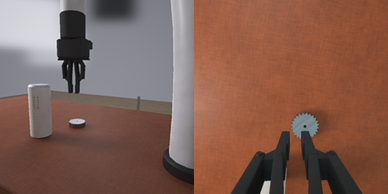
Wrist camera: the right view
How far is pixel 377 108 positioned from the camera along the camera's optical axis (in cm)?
24.2

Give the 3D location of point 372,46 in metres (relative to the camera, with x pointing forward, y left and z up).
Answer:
(0.226, -0.147, 0.090)

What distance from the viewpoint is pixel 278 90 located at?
0.242m

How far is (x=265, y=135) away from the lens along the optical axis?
0.840 ft

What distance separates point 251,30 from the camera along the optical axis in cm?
22.8

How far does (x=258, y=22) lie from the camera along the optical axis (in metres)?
0.225

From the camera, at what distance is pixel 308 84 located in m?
0.239

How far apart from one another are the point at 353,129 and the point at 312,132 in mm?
85

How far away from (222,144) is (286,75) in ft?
0.603

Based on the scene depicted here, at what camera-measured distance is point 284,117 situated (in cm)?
25.0

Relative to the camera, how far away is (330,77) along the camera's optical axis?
0.236 m

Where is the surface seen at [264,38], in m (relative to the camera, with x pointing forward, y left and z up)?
(0.229, 0.045, 0.102)

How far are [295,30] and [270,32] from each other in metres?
0.044

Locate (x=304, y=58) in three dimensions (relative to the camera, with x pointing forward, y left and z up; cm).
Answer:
(23.2, -2.4, 7.0)

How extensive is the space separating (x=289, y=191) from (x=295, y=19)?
33.6 centimetres

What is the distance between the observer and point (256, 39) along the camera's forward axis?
23.0 cm
